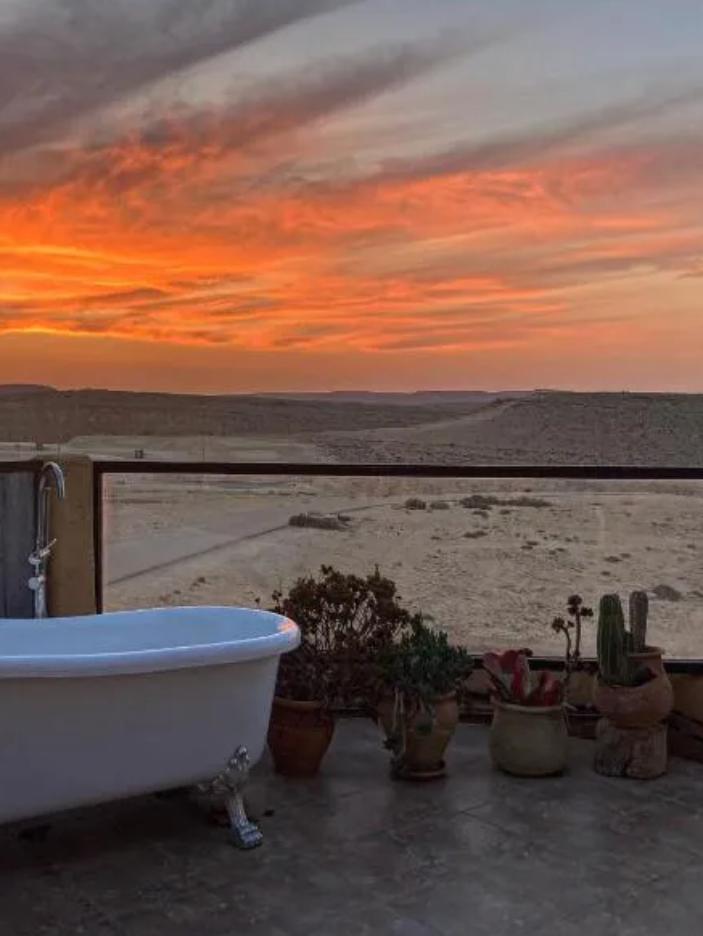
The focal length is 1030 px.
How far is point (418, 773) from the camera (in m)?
3.404
